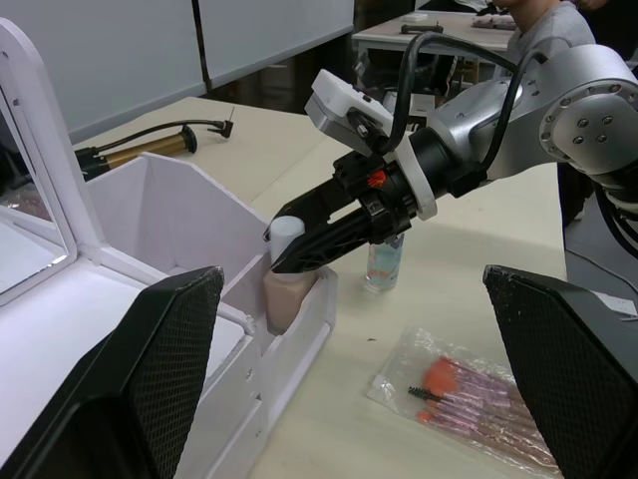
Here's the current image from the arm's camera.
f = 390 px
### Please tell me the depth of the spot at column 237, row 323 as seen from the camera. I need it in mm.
Roughly 212mm.

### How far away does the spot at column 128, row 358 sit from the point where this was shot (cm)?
6.0cm from the camera.

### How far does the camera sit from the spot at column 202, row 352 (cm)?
8.5cm, roughly.

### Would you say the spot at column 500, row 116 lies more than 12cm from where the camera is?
yep

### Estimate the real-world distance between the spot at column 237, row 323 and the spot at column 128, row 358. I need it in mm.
About 155mm.

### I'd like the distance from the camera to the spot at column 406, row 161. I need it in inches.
Maybe 9.7in.

